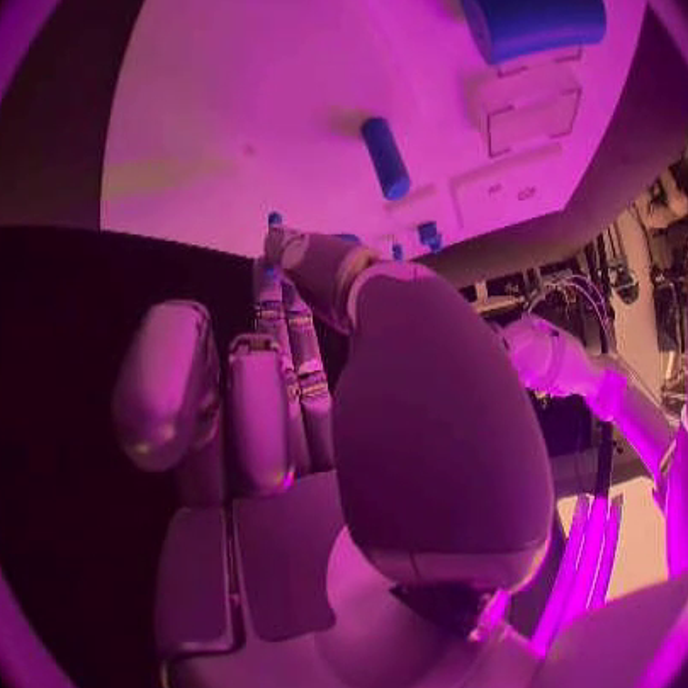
- camera to pixel 325,141 distance pls
Report lengths in meters. Round it.
- Roughly 0.12 meters from the viewpoint.
- What depth would a depth sensor at the camera report for pixel 236,160? Report lengths in meters. Round it.
- Looks like 0.12 meters.
- In this picture, how far from the camera is pixel 383,123? Report lengths in meters. Round it.
- Depth: 0.11 meters.
- Relative to the camera, is pixel 498,109 nearer than pixel 445,216? (Y/N)
- Y.
